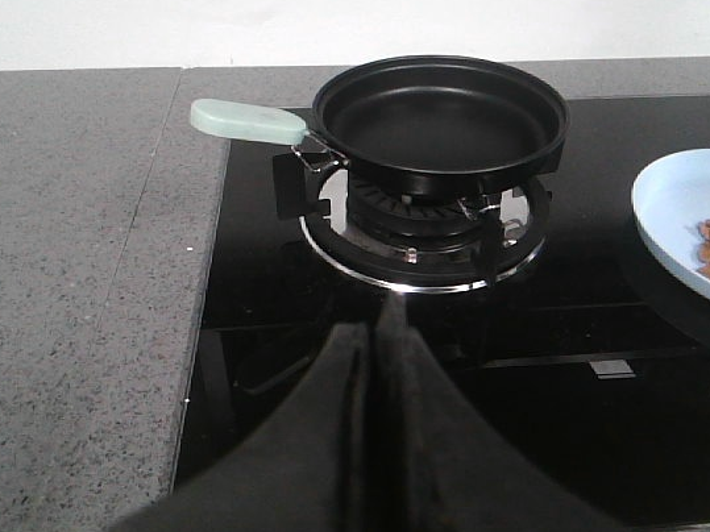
[INFO] pixel (186, 187)/pixel (131, 292) farther from lens: pixel (186, 187)
[INFO] camera range to pixel (207, 366): 36.4 centimeters
[INFO] depth offset pixel (447, 116) relative to pixel (0, 531): 16.2 centimeters
[INFO] pixel (704, 526) z distance from camera: 29.3 centimeters
